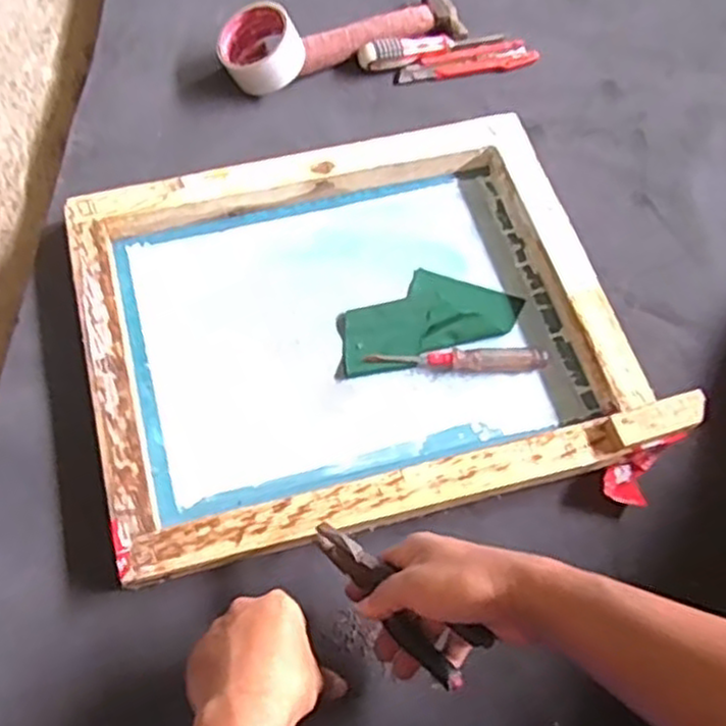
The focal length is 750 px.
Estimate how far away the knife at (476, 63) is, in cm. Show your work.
Opposite edges: (395, 80), (539, 53)
Real span parallel to the image plane ≈ 16.8 cm
Apparent span = √((539 − 395)² + (80 − 53)²) = 147 px
Distance from the camera = focal length × real span / apparent span = 750 × 16.8 / 147 = 85.7 cm
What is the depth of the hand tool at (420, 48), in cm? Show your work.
Opposite edges: (356, 56), (504, 39)
Real span parallel to the image plane ≈ 16.9 cm
Apparent span = √((504 − 356)² + (56 − 39)²) = 149 px
Distance from the camera = focal length × real span / apparent span = 750 × 16.9 / 149 = 85.1 cm
